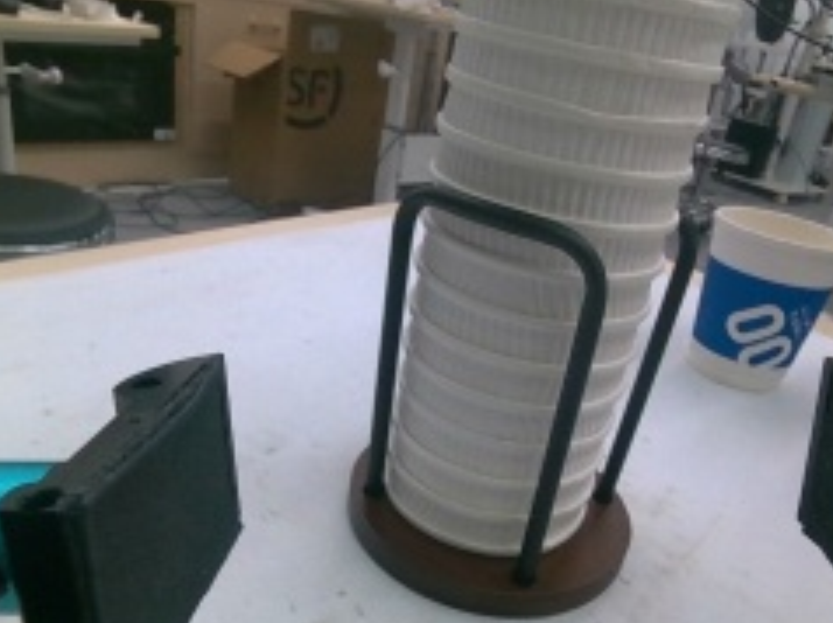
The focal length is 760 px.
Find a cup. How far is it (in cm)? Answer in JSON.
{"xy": [778, 257], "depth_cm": 40.4}
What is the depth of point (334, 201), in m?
2.783
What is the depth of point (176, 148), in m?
2.748
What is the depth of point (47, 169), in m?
2.455
